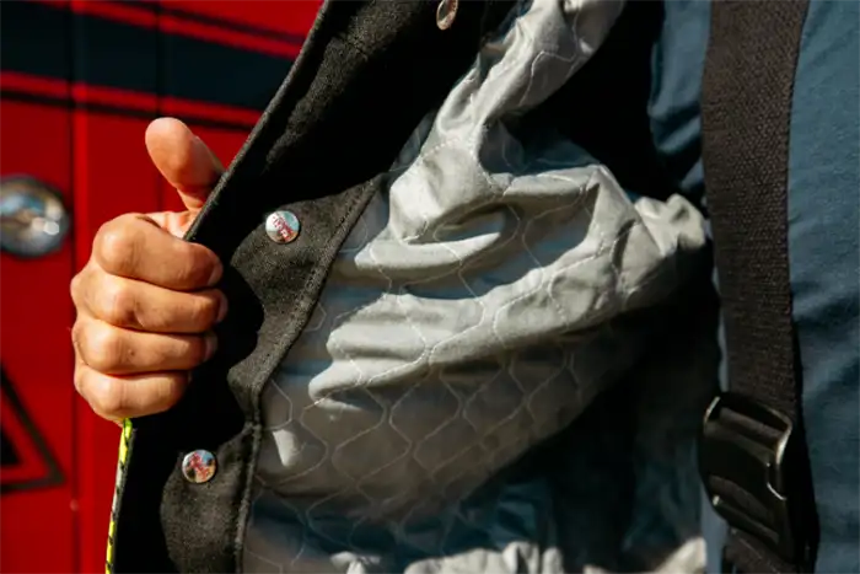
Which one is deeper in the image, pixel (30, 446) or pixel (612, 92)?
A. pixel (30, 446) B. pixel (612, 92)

A. pixel (30, 446)

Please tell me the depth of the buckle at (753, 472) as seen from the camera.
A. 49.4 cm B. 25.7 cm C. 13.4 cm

A. 49.4 cm

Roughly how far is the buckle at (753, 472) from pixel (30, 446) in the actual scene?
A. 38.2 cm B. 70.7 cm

A. 38.2 cm

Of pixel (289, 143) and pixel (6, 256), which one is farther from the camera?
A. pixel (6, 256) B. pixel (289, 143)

A. pixel (6, 256)

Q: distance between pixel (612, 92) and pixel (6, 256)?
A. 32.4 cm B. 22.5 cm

A. 32.4 cm

